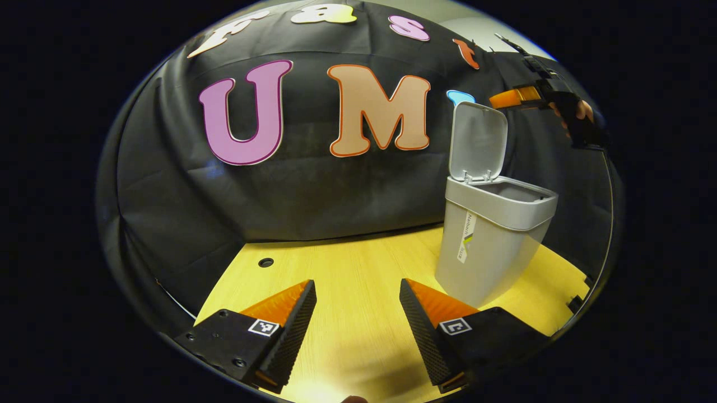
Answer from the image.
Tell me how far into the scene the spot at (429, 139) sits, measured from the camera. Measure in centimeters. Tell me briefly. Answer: The camera is separated from the spot at (429, 139) by 50.3 cm.
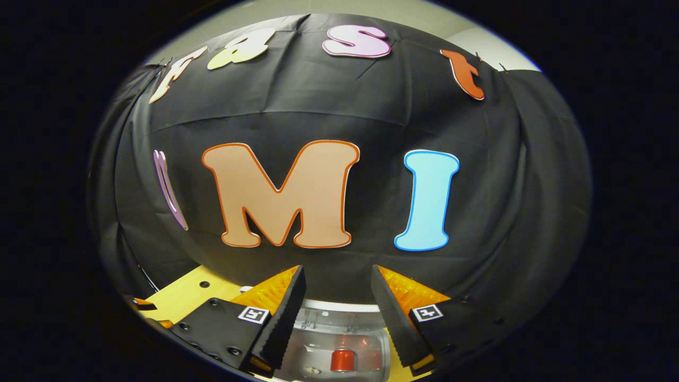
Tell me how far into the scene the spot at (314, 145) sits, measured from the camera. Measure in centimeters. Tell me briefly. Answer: The camera is separated from the spot at (314, 145) by 31.6 cm.
